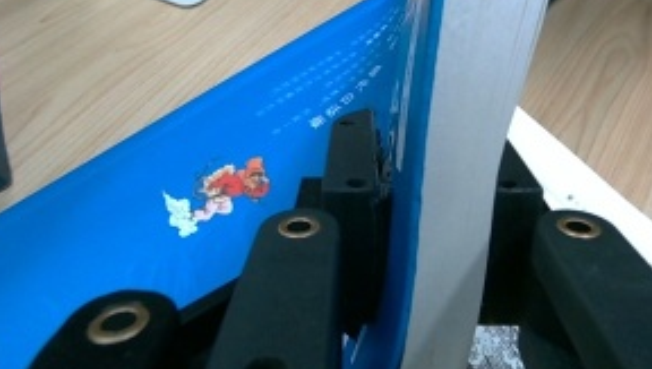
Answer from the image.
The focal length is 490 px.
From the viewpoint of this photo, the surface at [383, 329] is 83 mm away.
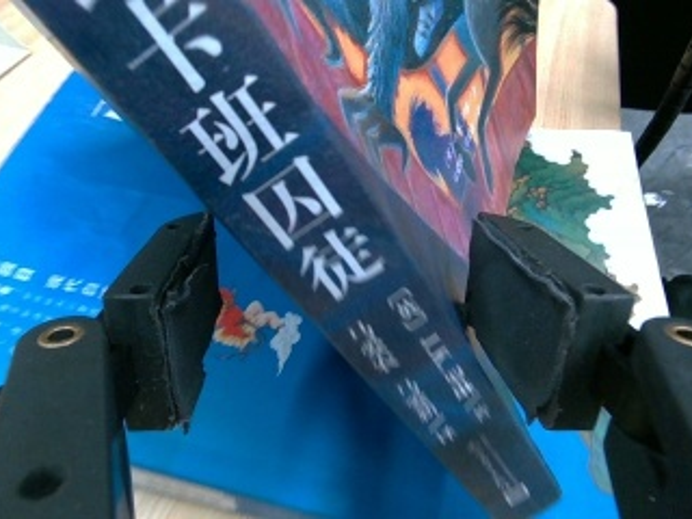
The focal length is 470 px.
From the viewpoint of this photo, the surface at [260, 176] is 64 mm away.
